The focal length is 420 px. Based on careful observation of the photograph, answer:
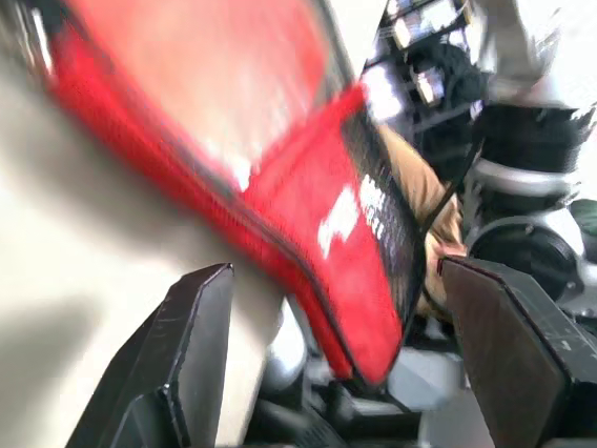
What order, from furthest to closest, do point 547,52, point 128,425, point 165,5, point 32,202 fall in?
1. point 547,52
2. point 165,5
3. point 32,202
4. point 128,425

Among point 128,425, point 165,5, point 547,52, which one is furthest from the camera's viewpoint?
point 547,52

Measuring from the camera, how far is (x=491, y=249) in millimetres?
246

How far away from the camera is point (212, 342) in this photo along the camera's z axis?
0.083 metres

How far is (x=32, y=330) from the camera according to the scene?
0.312 feet

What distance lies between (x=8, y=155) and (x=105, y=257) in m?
0.034

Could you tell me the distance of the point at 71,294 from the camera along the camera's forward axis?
0.104 metres

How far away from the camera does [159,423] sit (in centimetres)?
6.1

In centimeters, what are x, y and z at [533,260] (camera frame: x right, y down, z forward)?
(13.3, 2.1, 23.4)

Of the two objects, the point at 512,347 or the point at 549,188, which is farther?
the point at 549,188

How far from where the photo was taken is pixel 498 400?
0.260ft

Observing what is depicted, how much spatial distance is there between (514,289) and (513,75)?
7.59 inches

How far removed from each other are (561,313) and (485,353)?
0.020 m

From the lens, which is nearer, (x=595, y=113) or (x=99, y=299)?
(x=99, y=299)

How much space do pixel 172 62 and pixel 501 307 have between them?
0.114 meters

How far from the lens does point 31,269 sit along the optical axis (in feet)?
0.319

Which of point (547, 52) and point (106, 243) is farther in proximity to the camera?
point (547, 52)

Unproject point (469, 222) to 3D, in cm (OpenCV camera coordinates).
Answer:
(11.5, -0.1, 27.9)

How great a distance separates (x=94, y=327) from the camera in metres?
0.108

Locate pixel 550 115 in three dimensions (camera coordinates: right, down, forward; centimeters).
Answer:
(13.5, -5.8, 22.1)

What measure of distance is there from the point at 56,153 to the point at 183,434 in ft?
0.265

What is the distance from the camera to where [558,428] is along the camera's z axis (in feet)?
0.207

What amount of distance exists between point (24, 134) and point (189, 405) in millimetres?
80
